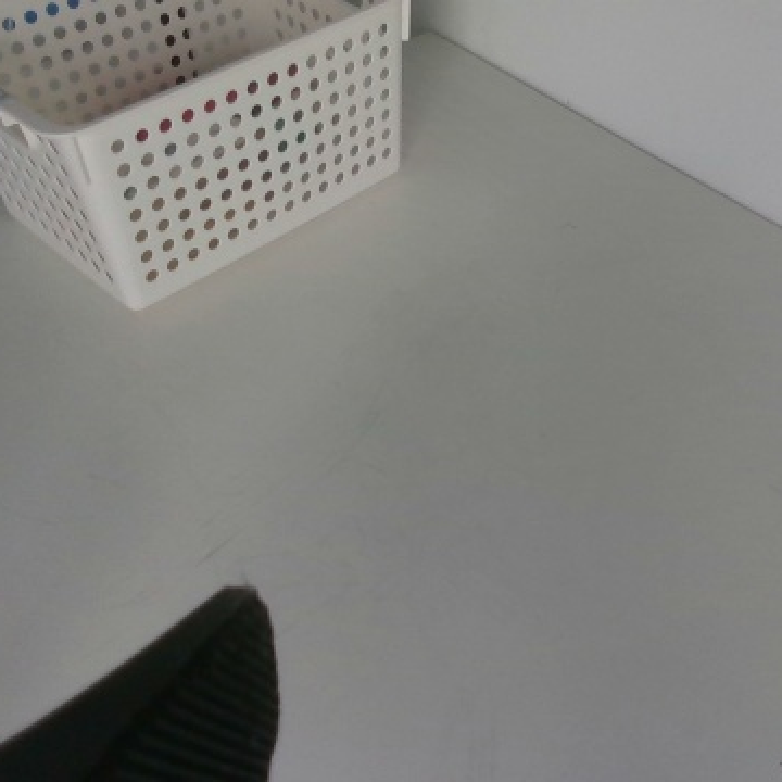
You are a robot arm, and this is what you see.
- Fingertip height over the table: 32.0 cm
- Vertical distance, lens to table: 42.7 cm
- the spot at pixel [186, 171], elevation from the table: 9.5 cm
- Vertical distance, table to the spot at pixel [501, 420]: 0.0 cm
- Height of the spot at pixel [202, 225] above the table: 4.9 cm
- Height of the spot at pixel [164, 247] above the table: 4.7 cm
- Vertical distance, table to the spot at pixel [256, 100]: 12.1 cm
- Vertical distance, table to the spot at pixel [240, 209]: 4.6 cm
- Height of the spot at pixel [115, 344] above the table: 0.0 cm
